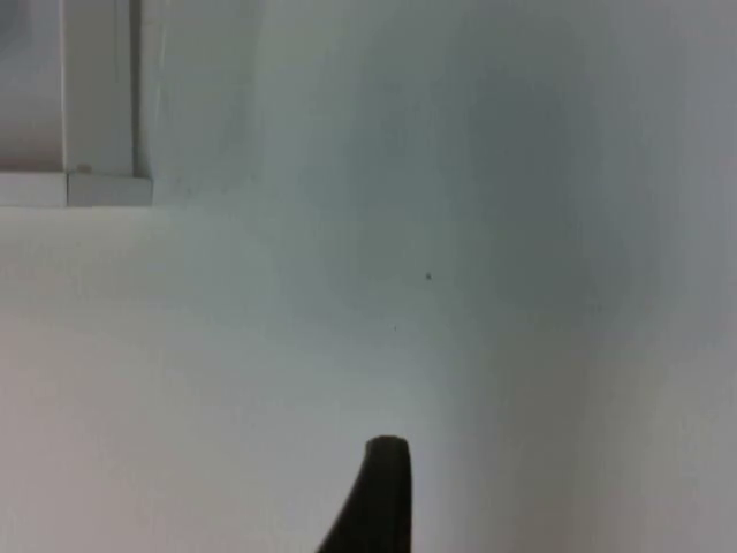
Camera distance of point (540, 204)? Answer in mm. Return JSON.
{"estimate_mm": 309}

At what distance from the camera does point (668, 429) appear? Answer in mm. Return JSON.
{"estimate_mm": 307}

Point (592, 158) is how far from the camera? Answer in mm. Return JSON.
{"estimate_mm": 307}

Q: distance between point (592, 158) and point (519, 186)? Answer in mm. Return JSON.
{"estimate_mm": 33}

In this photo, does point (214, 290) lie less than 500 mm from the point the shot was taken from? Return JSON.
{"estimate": true}

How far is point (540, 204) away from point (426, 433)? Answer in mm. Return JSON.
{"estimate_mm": 113}

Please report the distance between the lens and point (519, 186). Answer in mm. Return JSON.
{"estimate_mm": 309}

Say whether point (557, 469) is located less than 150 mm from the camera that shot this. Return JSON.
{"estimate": false}

